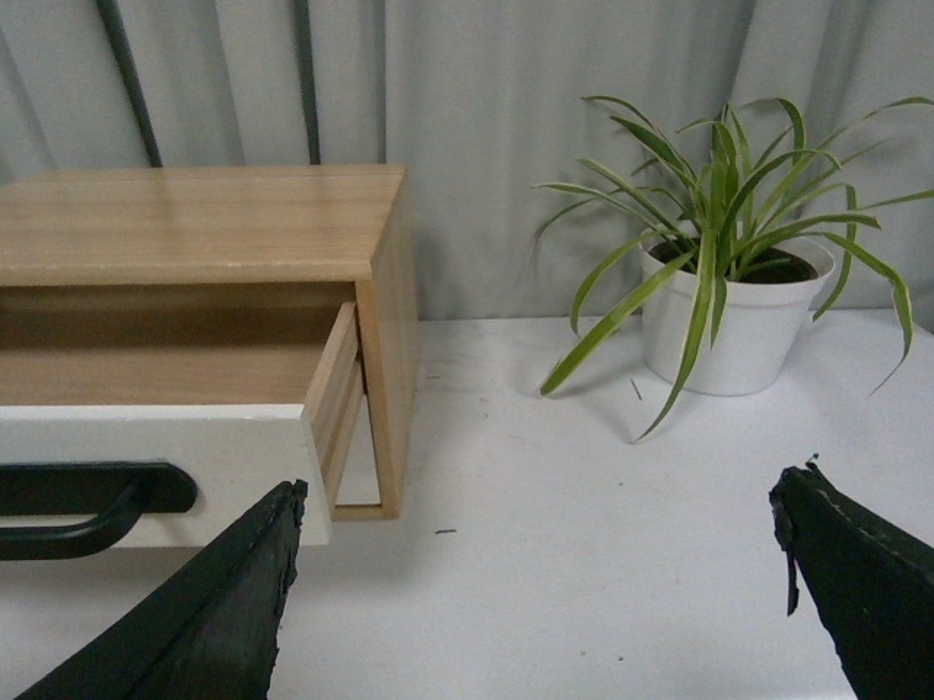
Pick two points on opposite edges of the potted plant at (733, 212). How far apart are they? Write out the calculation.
True size ~ 27.4 cm
Opposite edges: (732, 392), (735, 109)
Apparent size = sqrt((735 - 732)**2 + (392 - 109)**2) = 283 px
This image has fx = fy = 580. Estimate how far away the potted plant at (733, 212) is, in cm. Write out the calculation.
Distance from the camera = focal length * true size / apparent size = 580 * 27.4 / 283 = 56.2 cm
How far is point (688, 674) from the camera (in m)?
0.335
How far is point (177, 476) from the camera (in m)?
0.243
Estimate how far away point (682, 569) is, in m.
0.399
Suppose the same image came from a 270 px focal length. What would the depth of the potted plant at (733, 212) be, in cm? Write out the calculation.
Distance from the camera = focal length * true size / apparent size = 270 * 27.4 / 283 = 26.1 cm
